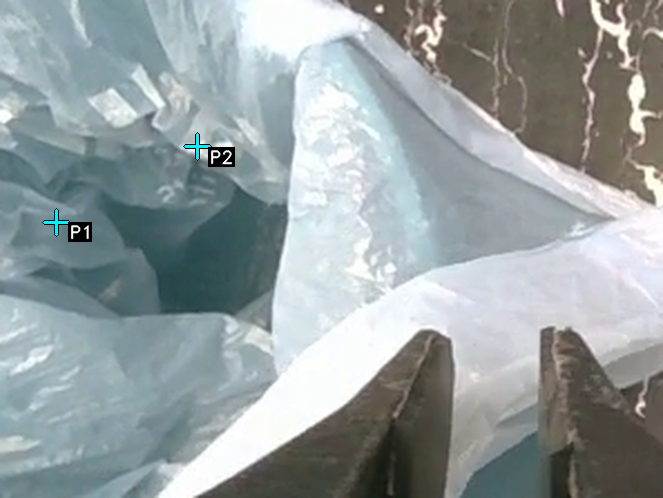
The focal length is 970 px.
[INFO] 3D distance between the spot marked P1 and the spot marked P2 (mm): 66
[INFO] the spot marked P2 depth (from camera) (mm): 314
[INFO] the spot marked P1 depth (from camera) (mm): 351
